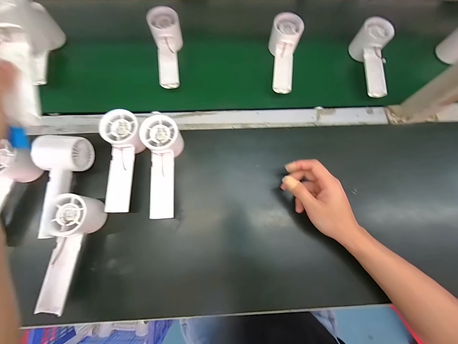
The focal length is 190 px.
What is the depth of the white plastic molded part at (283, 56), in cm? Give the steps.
Endpoints: (291, 12), (275, 92)
Real span ≈ 16.3 cm
Span in the image = √((291 − 275)² + (92 − 12)²) = 82 px
Distance = focal length × real span / span in the image = 190 × 16.3 / 82 = 37.8 cm
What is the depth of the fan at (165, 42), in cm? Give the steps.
Endpoints: (160, 6), (176, 88)
Real span ≈ 16.8 cm
Span in the image = √((176 − 160)² + (88 − 6)²) = 84 px
Distance = focal length × real span / span in the image = 190 × 16.8 / 84 = 38.0 cm
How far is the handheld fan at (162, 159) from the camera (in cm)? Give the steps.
Endpoints: (158, 113), (171, 218)
Real span ≈ 17.3 cm
Span in the image = √((171 − 158)² + (218 − 113)²) = 106 px
Distance = focal length × real span / span in the image = 190 × 17.3 / 106 = 31.0 cm
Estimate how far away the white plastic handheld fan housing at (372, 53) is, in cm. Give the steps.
Endpoints: (379, 16), (369, 96)
Real span ≈ 16.3 cm
Span in the image = √((379 − 369)² + (96 − 16)²) = 81 px
Distance = focal length × real span / span in the image = 190 × 16.3 / 81 = 38.2 cm
